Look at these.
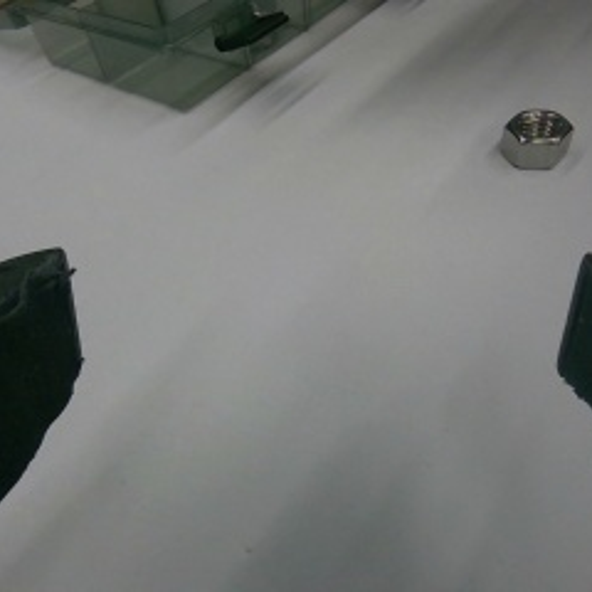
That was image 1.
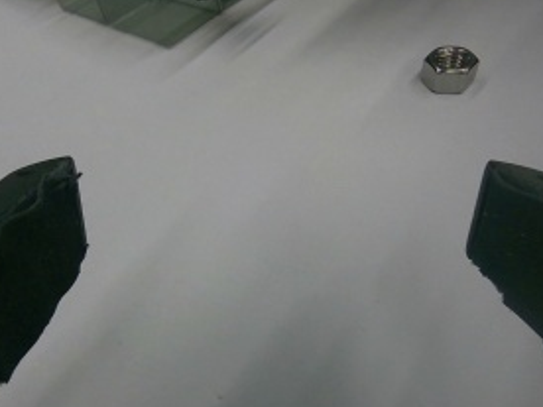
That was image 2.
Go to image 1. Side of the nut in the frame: right.
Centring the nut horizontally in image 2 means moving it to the left.
